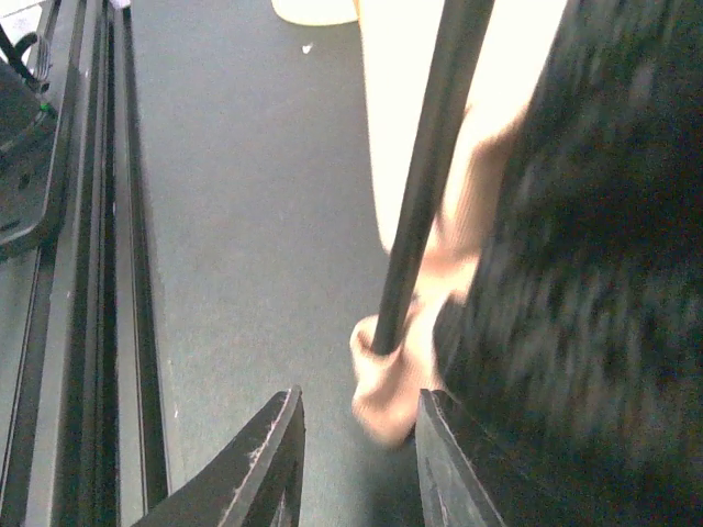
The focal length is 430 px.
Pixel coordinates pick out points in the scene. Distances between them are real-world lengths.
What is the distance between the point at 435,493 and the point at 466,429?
1.9cm

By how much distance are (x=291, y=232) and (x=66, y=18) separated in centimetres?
40.1

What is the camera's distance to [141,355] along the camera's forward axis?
166 mm

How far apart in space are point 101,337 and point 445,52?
17.4cm

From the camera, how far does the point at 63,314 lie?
17.4cm

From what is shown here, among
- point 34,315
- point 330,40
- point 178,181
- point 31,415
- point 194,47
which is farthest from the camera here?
point 194,47

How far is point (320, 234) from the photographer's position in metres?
0.171

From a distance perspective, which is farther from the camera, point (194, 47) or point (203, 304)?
point (194, 47)

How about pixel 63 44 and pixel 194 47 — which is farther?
pixel 63 44

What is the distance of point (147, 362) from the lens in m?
0.163

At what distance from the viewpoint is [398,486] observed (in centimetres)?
11.1

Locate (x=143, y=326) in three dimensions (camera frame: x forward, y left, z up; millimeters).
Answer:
(174, 83, -25)

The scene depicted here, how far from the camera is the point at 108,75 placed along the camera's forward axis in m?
0.340

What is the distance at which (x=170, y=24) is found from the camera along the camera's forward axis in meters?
0.348

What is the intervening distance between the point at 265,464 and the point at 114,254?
0.174m

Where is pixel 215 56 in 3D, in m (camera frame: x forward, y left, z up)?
(0.291, 0.089, 0.142)

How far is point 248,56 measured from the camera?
0.279m
